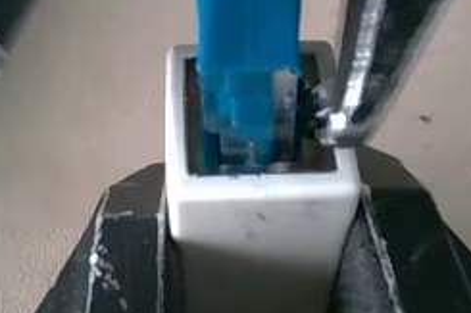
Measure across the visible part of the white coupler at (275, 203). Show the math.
Physical size ≈ 1.8 cm
Edge pixels: (168, 203), (358, 203)
Size in the image = 358 − 168 = 190 px
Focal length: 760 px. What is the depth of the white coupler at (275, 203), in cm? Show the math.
Distance from the camera = focal length × physical size / size in the image = 760 × 1.8 / 190 = 7.2 cm
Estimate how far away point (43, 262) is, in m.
0.10
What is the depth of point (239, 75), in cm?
6.9
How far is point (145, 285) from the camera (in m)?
0.07
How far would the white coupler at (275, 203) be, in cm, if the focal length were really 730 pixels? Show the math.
Distance from the camera = focal length × physical size / size in the image = 730 × 1.8 / 190 = 6.9 cm
